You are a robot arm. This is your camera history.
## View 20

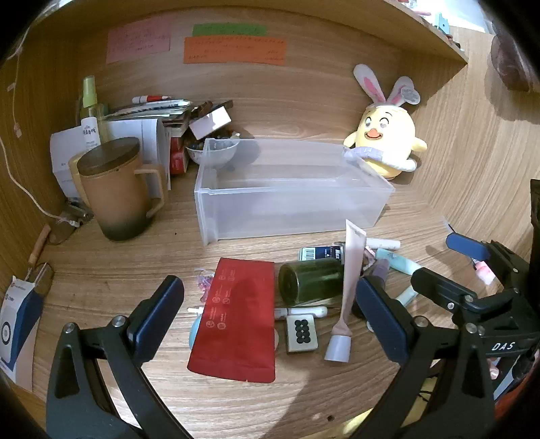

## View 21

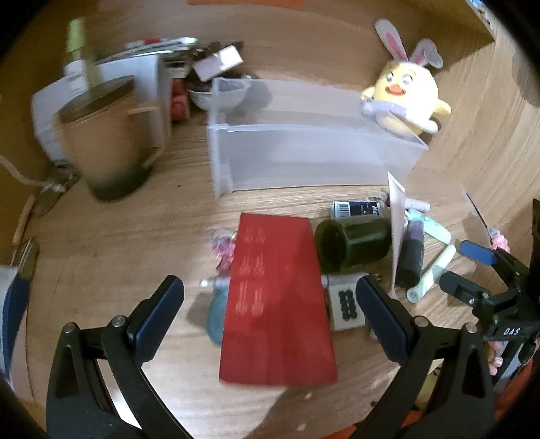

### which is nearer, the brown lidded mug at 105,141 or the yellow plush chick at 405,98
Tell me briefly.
The brown lidded mug is in front.

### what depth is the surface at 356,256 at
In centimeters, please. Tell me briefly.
Around 13.4 centimeters.

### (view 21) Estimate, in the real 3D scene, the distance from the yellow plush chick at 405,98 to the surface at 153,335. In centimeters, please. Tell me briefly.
Approximately 47.3 centimeters.

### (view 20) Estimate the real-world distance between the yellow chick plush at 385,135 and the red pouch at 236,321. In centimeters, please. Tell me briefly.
I'd say 42.8 centimeters.

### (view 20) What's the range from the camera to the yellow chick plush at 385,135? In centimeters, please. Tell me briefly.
Roughly 36.1 centimeters from the viewpoint.

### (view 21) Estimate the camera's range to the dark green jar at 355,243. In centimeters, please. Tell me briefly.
It's 13.2 centimeters away.

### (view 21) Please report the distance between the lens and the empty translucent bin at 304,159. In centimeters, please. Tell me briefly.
Its depth is about 18.7 centimeters.

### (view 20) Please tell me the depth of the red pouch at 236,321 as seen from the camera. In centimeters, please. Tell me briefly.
It's roughly 13.4 centimeters from the lens.

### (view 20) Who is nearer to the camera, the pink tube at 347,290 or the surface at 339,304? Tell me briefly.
That's the pink tube at 347,290.

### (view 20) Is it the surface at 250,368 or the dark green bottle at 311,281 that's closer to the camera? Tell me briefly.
The surface at 250,368 sits closer.

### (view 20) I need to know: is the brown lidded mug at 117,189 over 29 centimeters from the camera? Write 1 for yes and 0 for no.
0

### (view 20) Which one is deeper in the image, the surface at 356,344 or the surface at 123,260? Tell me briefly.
The farther one is the surface at 123,260.

